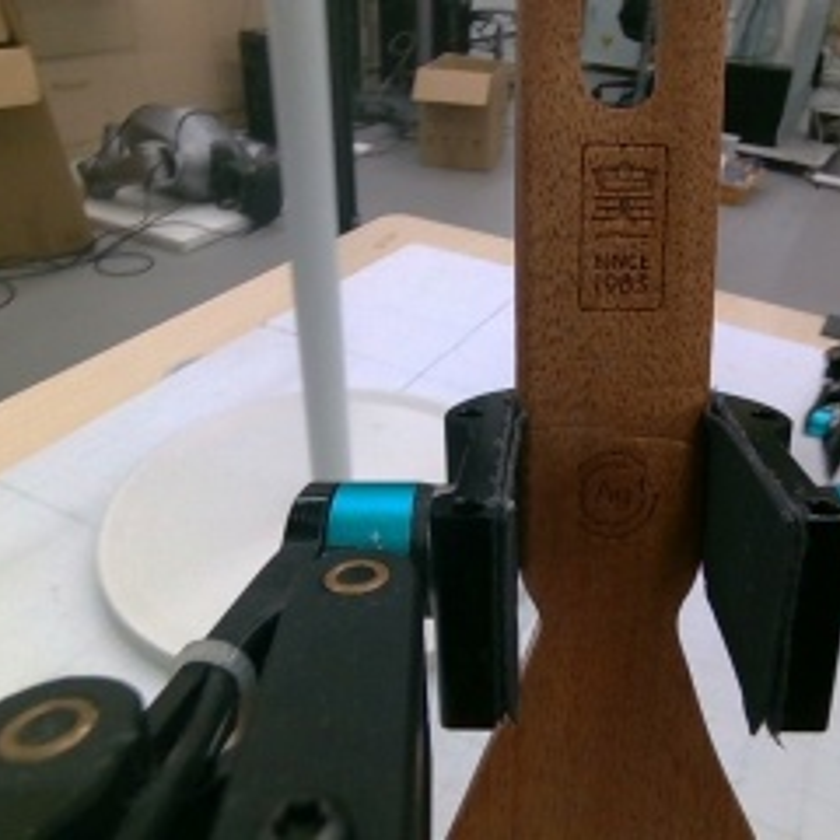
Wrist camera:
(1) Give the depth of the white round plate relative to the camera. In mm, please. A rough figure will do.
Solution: Approx. 346 mm.
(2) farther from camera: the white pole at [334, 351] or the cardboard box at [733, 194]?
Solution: The cardboard box.
